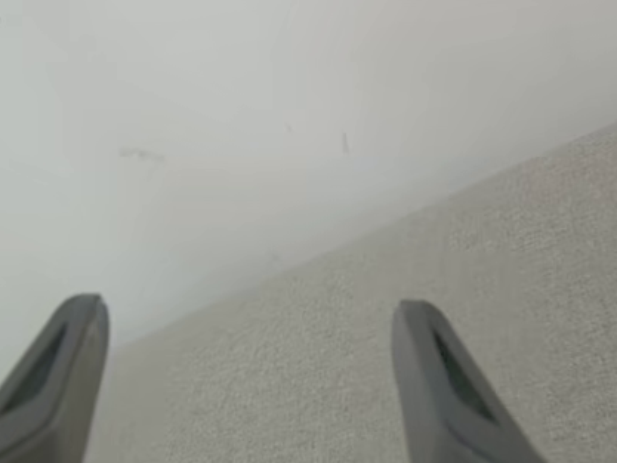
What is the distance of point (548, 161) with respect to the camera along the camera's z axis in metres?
0.39

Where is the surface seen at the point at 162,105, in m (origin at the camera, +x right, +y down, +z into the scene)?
(-0.119, -0.101, 0.584)

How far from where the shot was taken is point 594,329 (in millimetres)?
279

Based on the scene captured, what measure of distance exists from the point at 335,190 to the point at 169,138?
0.14m

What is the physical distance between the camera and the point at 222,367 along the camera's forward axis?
1.356ft

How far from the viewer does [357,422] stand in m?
0.31

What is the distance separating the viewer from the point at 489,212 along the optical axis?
1.257ft

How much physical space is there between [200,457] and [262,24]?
1.049 feet

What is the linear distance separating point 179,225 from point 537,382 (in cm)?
43.3

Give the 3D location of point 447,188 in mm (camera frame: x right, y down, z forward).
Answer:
(111, -34, 601)

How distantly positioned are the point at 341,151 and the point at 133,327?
29.9cm

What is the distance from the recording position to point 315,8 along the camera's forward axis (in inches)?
20.66

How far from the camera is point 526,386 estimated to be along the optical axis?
0.28 m

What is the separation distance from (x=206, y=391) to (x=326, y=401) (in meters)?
0.09

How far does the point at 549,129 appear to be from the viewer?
561 millimetres

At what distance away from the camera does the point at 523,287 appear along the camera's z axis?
318 millimetres

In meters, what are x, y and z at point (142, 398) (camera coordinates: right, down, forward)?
(-0.100, 0.101, 0.438)

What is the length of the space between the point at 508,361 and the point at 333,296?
13.1cm
